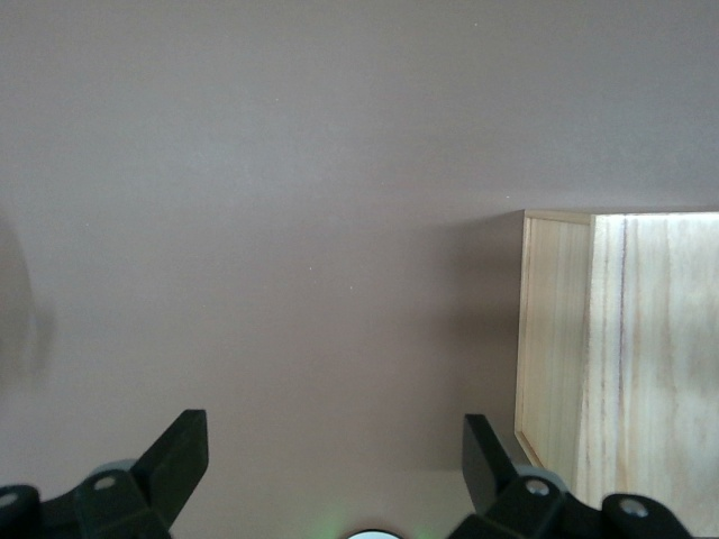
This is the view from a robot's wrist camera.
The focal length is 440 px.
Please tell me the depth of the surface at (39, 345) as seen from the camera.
Somewhere near 0.699 m.
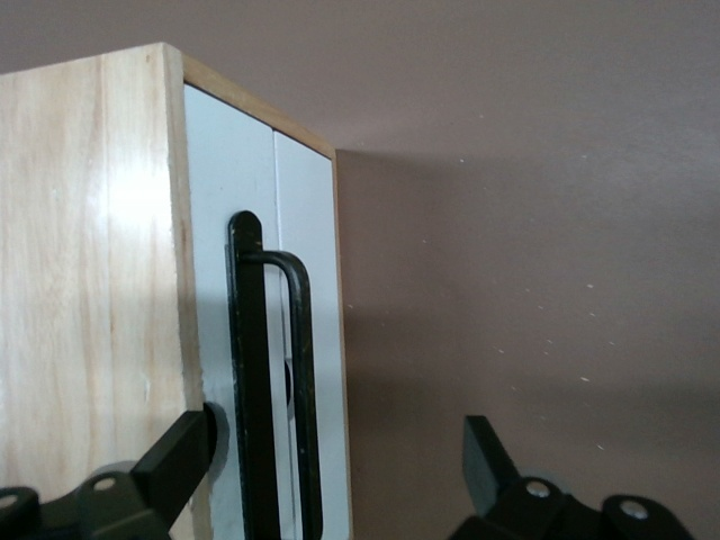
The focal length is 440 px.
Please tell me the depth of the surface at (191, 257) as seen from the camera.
Somewhere near 0.183 m.
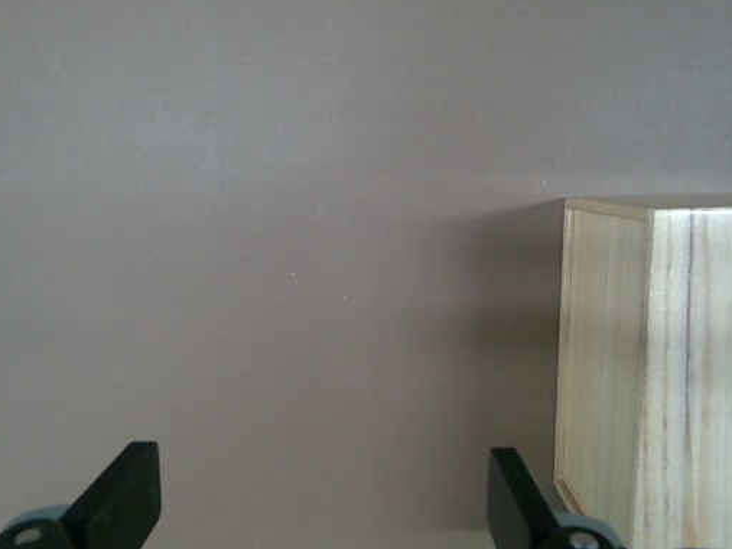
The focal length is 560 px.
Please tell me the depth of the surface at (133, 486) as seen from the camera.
Somewhere near 0.133 m.
